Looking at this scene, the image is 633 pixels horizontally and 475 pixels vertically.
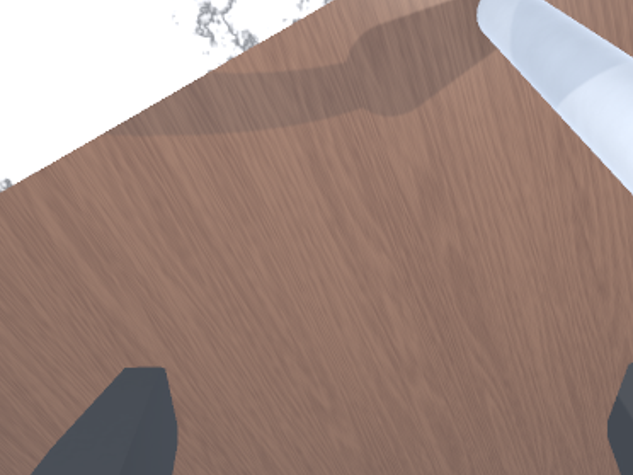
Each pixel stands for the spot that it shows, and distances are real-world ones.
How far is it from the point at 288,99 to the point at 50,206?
1.670 feet

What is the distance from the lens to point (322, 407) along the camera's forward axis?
151.1 centimetres

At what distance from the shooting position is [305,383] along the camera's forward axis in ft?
4.832

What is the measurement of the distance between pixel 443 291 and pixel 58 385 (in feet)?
2.961

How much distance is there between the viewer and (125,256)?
4.270ft

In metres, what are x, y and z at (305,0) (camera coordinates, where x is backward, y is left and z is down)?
(-0.263, 0.004, -0.095)

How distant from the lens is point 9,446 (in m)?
1.581

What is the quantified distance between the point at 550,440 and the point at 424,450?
31.6 cm

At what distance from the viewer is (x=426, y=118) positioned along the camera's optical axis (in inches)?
45.34

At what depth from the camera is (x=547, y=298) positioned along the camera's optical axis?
1.348 m

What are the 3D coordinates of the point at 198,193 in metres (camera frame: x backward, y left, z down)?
(-1.230, 0.225, -0.084)

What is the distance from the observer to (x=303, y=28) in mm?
1077

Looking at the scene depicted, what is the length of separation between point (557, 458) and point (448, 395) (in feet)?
1.238

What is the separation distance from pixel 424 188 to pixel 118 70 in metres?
0.987

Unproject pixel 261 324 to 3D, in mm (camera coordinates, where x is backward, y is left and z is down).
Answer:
(-1386, 120, 189)

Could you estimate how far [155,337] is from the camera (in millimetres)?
1407

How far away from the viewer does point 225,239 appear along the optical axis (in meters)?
1.280

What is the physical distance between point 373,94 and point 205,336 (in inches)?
25.26
